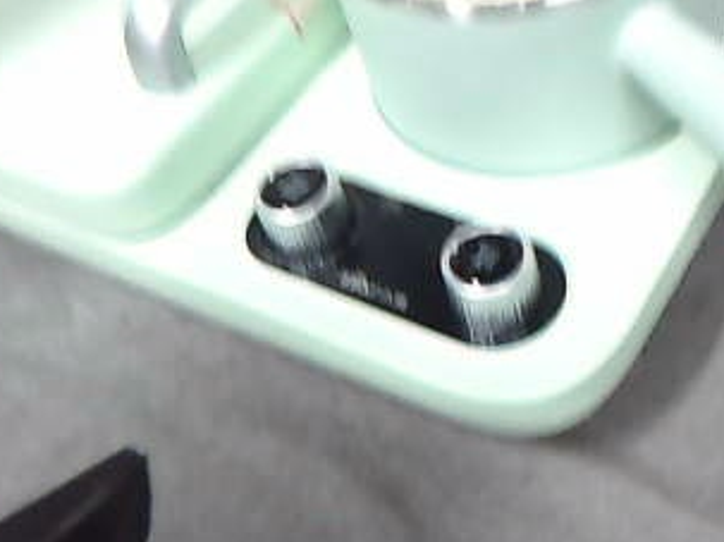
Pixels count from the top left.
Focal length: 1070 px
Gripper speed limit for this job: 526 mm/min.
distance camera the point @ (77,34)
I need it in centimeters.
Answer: around 47.9 centimeters
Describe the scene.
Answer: A pale mint-green appliance with rounded corners sits on a grey surface. It has a black panel with two silver-rimmed knobs, and a round mint-green pot-like part sits behind them. A dark gripper tip shows at the lower left.
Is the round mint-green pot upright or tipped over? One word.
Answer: Upright
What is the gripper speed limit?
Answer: 526 mm/min
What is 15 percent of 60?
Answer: 15 percent of 60 is 9.
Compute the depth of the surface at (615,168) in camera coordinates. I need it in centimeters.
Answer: around 40.1 centimeters
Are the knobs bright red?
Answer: No, they are silver and black.
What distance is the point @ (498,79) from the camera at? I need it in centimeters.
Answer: around 37.0 centimeters
